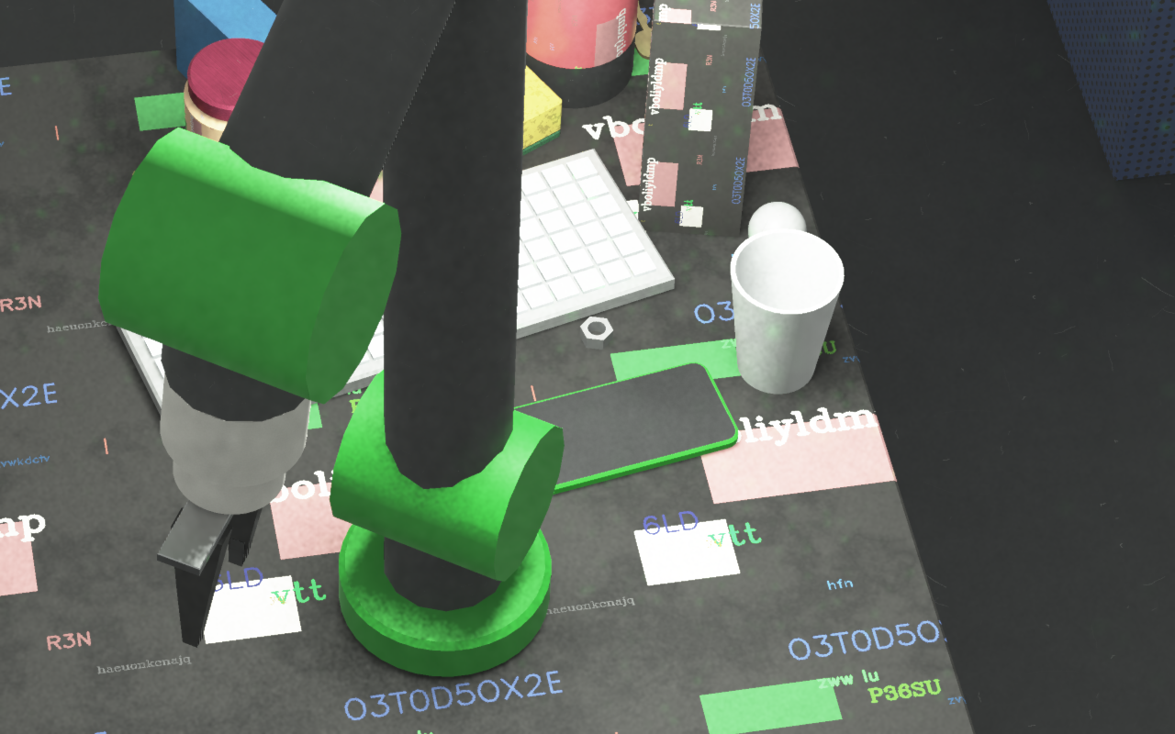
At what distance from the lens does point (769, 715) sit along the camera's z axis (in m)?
2.54

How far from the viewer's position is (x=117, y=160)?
2.82 meters

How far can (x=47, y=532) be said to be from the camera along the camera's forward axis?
2610 mm

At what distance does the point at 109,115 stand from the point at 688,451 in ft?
1.62

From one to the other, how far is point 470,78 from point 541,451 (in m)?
0.36

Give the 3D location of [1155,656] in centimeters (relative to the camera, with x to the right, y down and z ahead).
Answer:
(51.7, 26.3, 372.6)

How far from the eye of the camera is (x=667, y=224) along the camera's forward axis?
2.79 m

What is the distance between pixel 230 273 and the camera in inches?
75.23

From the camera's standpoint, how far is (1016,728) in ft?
12.03

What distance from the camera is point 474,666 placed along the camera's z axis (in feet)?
8.34

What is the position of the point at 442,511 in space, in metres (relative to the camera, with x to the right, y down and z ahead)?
(-0.086, 0.086, 2.448)

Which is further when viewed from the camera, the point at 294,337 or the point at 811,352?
the point at 811,352

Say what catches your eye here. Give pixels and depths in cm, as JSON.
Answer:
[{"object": "nut", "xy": [598, 327], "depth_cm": 273.5}, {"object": "phone", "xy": [637, 424], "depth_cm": 267.8}]

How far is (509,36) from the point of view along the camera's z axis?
2164mm

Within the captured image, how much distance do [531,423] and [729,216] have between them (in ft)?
1.20

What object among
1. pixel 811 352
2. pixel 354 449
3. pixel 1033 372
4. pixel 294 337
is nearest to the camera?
pixel 294 337

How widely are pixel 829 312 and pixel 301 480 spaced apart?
359 mm

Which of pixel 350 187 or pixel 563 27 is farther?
pixel 563 27
